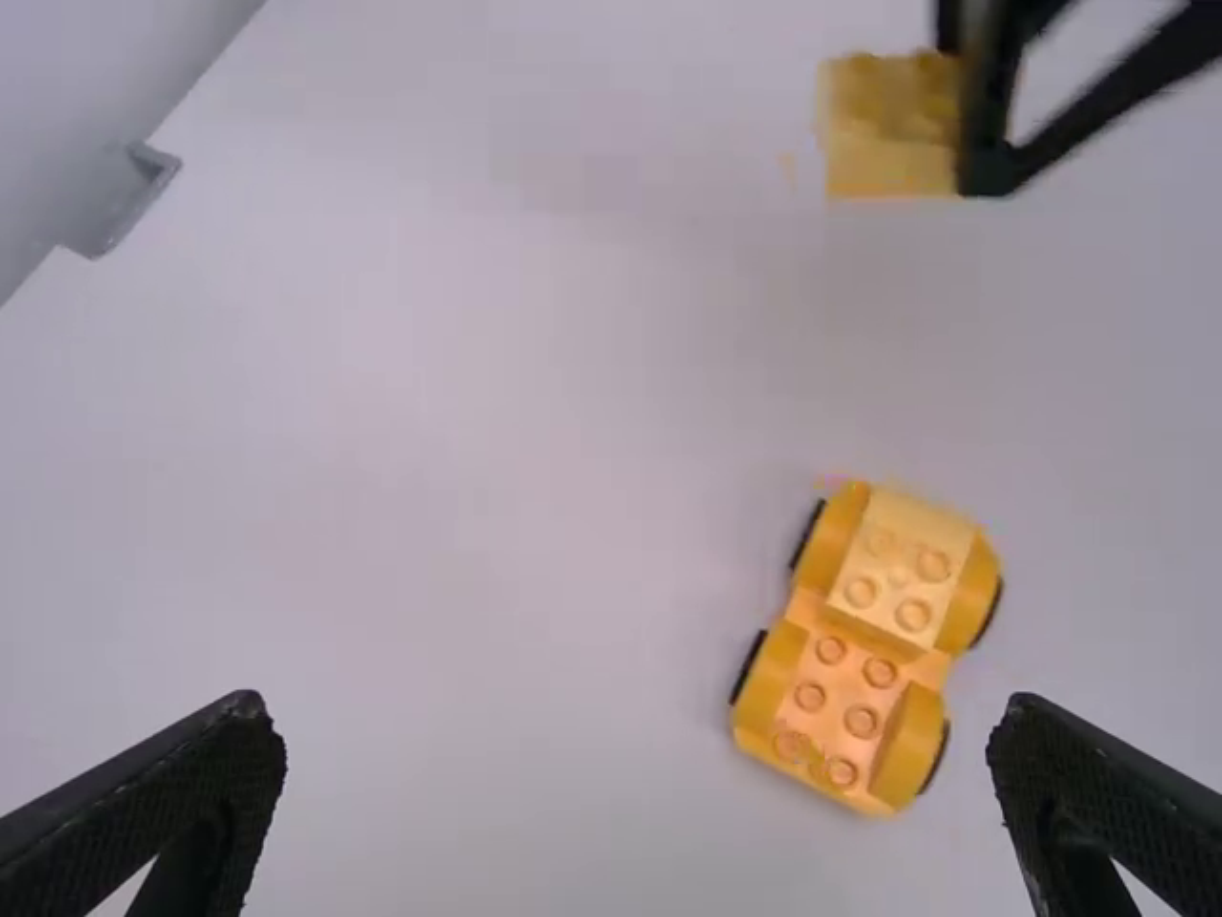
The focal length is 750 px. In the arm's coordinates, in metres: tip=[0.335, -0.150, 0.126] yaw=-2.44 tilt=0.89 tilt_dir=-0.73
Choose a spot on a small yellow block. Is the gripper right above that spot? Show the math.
Small yellow block: pixel (888, 109)
Spot straight below the gripper: (719, 772)
Error right in the image ≈ 0.056 m
Error up in the image ≈ 0.140 m
Image right, in the arm's axes = (cos(yaw), sin(yaw)) = (cos(-2.44), sin(-2.44)) = (-0.764, -0.645)
Image up, in the arm's axes = (-sin(yaw), cos(yaw)) = (0.645, -0.764)
Move = error right × image right + error up × image up = 0.056 × (-0.764, -0.645) + 0.140 × (0.645, -0.764) = (0.048, -0.143) m
New position = tip + move = (0.335, -0.150) + (0.048, -0.143) = (0.383, -0.293) m
Length of the move = √(0.048² + (-0.143)²) = 0.151 m
Lined up (within 0.02 m)? 0.151 ≥ 0.02, so no
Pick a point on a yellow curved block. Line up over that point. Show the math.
Yellow curved block: pixel (898, 577)
Spot straight below the gripper: (719, 772)
Error right in the image ≈ 0.057 m
Error up in the image ≈ 0.050 m
Image right, in the arm's axes = (cos(yaw), sin(yaw)) = (cos(-2.44), sin(-2.44)) = (-0.764, -0.645)
Image up, in the arm's axes = (-sin(yaw), cos(yaw)) = (0.645, -0.764)
Move = error right × image right + error up × image up = 0.057 × (-0.764, -0.645) + 0.050 × (0.645, -0.764) = (-0.011, -0.075) m
New position = tip + move = (0.335, -0.150) + (-0.011, -0.075) = (0.324, -0.225) m
Length of the move = √((-0.011)² + (-0.075)²) = 0.076 m
Lined up already (within 0.02 m)? 0.076 ≥ 0.02, so no
